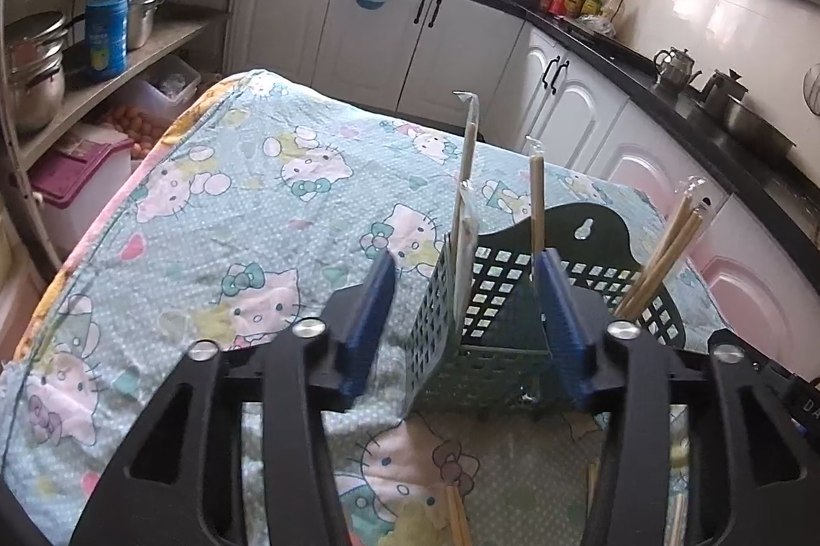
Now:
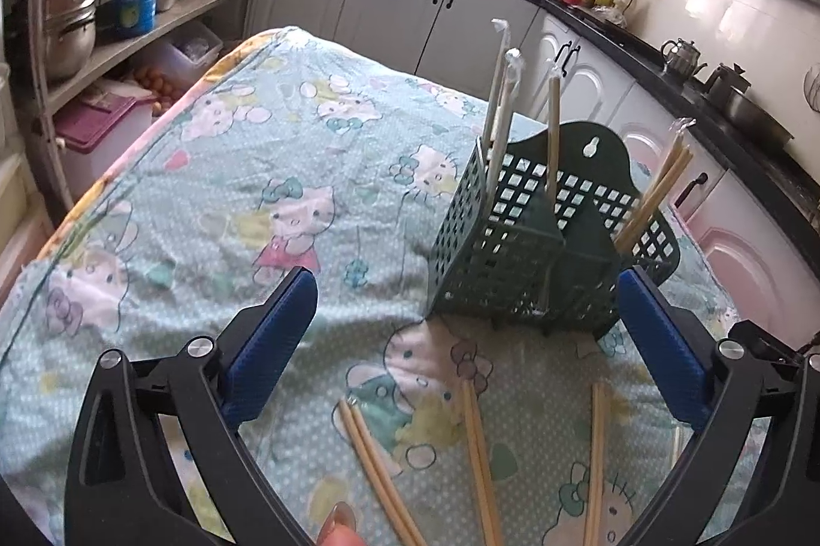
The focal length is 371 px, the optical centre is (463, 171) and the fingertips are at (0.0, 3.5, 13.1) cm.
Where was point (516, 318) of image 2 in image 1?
[504, 410]
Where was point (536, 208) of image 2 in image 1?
[520, 298]
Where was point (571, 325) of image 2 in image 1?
[565, 409]
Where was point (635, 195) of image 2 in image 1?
[636, 268]
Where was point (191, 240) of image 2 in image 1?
[152, 344]
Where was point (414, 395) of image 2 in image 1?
[395, 504]
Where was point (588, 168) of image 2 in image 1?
[581, 251]
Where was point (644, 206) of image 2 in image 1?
[647, 280]
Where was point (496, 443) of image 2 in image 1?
[484, 541]
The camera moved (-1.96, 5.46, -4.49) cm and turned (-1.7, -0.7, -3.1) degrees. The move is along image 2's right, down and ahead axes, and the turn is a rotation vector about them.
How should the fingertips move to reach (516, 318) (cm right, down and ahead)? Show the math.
Match in image 1: (504, 410)
Lens distortion: too large to triangulate
Depth by eye: about 28.7 cm
Right of the camera: about 4.4 cm
Down from the camera: about 12.2 cm
Offset = (right, down, depth) - fingertips = (4.4, 12.2, 28.7) - (0.0, 3.5, 13.1) = (4.4, 8.7, 15.6) cm
Would closing now pinch that exact spot? no
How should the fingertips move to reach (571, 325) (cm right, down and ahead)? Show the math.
Match in image 1: (565, 409)
Lens distortion: too large to triangulate
Depth by eye: about 30.3 cm
Right of the camera: about 9.7 cm
Down from the camera: about 14.0 cm
Offset = (right, down, depth) - fingertips = (9.7, 14.0, 30.3) - (0.0, 3.5, 13.1) = (9.7, 10.5, 17.2) cm
Would closing now pinch that exact spot? no
